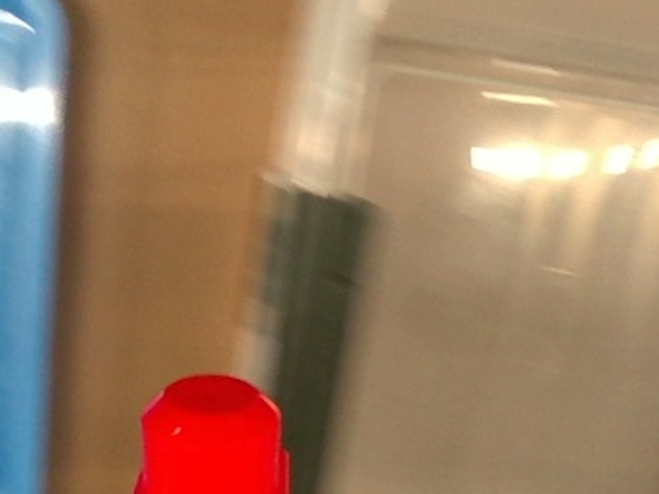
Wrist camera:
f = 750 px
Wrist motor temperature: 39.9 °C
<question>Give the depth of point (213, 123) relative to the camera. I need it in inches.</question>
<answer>15.9 in.</answer>
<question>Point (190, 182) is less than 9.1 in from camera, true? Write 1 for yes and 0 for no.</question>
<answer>0</answer>
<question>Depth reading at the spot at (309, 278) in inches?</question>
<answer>9.9 in.</answer>
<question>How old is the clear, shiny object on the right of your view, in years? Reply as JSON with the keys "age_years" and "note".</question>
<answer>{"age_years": null, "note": "I can't tell its age from a photo."}</answer>
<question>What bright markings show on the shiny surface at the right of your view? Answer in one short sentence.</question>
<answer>It shows a row of bright, glaring light reflections.</answer>
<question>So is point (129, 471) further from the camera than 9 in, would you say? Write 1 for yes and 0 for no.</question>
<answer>1</answer>
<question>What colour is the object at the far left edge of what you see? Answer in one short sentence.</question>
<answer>The object at the far left edge is blue.</answer>
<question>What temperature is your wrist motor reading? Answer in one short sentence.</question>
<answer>My wrist motor is reading 39.9 °C.</answer>
